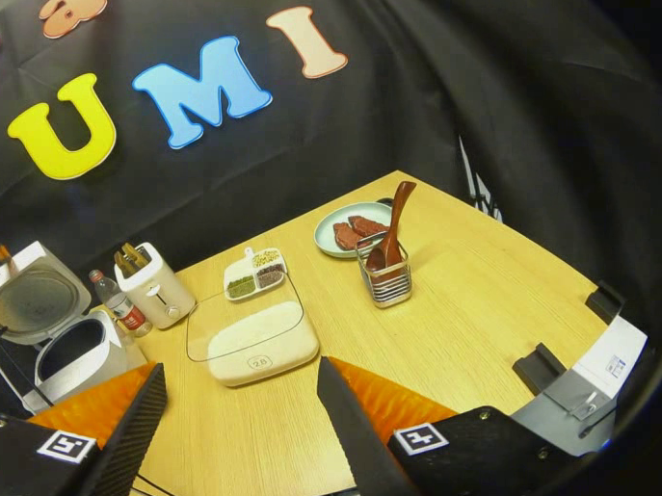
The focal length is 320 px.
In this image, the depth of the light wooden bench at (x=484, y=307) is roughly 47 centimeters.
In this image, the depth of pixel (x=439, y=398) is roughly 37 centimeters.
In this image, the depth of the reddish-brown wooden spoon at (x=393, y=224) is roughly 52 centimeters.
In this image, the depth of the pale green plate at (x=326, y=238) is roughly 77 centimeters.
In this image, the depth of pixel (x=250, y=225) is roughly 97 centimeters.
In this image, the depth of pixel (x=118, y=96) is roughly 62 centimeters.
